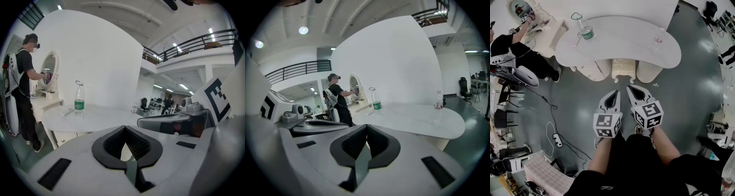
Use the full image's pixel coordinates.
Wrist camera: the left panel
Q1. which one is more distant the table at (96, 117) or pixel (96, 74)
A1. Pixel (96, 74).

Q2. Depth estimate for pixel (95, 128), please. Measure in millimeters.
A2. 380 mm.

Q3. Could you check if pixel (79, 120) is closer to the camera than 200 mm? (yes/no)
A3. No.

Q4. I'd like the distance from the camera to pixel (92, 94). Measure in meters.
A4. 0.797 m.

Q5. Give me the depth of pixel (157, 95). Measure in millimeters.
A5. 5141 mm.

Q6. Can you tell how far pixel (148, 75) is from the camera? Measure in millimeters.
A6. 3539 mm.

